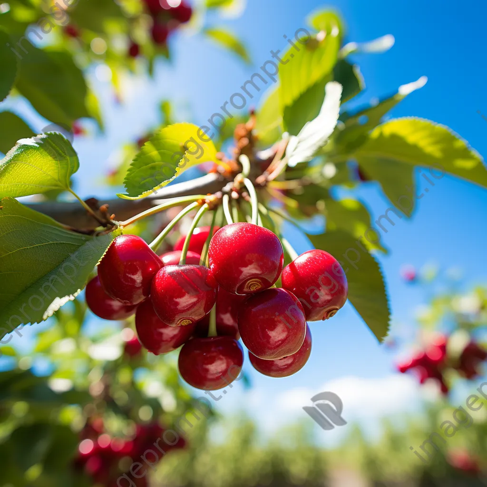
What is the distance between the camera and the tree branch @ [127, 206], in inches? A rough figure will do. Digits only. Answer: 8
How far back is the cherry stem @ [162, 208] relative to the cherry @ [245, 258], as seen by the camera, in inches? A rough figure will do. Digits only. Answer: 1
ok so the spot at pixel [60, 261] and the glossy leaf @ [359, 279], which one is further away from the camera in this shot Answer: glossy leaf @ [359, 279]
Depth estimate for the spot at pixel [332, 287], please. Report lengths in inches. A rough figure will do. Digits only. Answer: 6
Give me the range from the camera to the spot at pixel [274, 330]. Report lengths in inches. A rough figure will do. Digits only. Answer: 6
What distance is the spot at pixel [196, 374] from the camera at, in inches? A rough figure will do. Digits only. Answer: 7
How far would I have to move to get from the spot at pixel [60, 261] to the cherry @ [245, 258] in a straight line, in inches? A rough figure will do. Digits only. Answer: 2
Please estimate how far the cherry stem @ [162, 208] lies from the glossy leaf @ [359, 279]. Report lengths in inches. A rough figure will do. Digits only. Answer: 3
